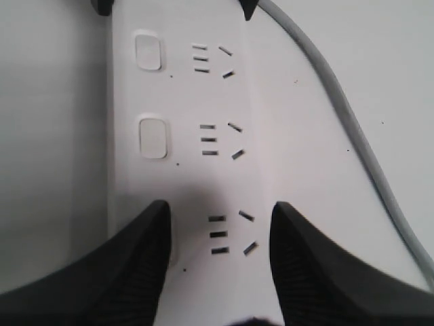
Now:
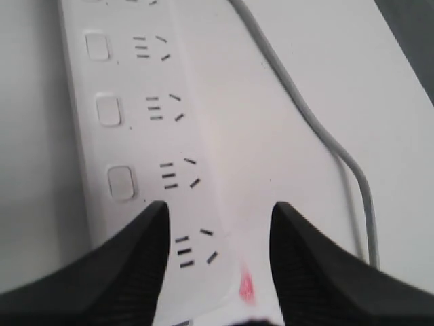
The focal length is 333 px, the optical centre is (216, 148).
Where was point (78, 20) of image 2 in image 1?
[134, 101]
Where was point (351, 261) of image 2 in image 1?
on the gripper
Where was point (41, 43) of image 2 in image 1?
[81, 119]
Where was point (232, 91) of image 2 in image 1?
[310, 185]
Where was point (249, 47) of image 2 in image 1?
[333, 126]
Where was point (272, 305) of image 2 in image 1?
out of view
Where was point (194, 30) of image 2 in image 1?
[268, 103]
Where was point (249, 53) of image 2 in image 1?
[332, 134]
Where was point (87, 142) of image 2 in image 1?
hidden
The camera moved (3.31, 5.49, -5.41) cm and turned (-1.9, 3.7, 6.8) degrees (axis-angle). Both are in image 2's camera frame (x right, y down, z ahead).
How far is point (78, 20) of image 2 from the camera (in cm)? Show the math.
In image 1: (134, 101)
Lens distortion: small
Without the rotation = (134, 101) rotated by (1.9, -3.7, -6.8) degrees = (105, 100)
Parallax in y = 100 - 20 = 80 px
Pixels from centre = 100 - 148 = -48 px
Depth = (focal length * move down - pixels from centre * move ahead) / parallax = (333 * 5.49 - (-48) * (-5.41)) / 80 = (1828.17 - 259.68) / 80 = 1568.49 / 80 = 19.6 cm
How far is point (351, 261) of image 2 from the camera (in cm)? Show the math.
In image 1: it moves with the camera, so can't triangulate
Depth: about 7.8 cm
